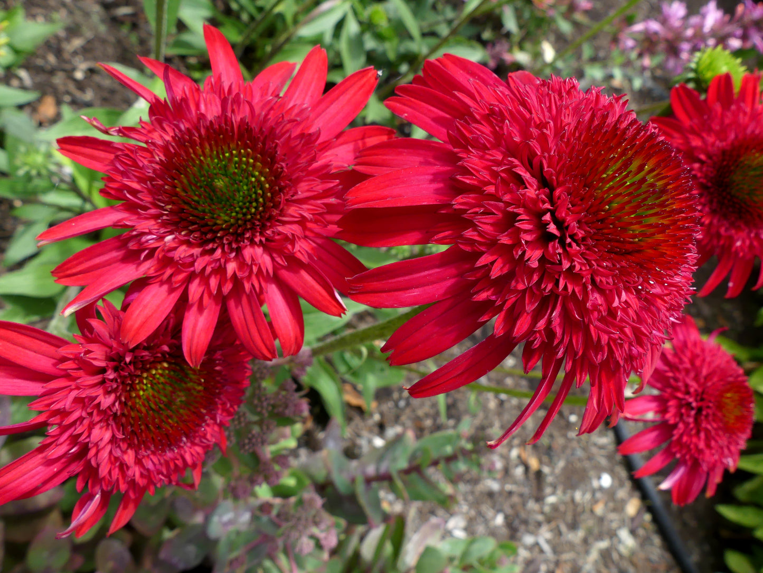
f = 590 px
As far as I can tell, the double-petaled flower center at (220, 183) is 15.8 cm from the camera.
As far as I can tell, the pink petal at (397, 224) is 13.6 cm from the camera.
As far as I can tell, the flower cone center at (164, 404) is 16.1 cm from the camera.
As far as I can tell, the drooping petal at (464, 367) is 13.7 cm from the camera.
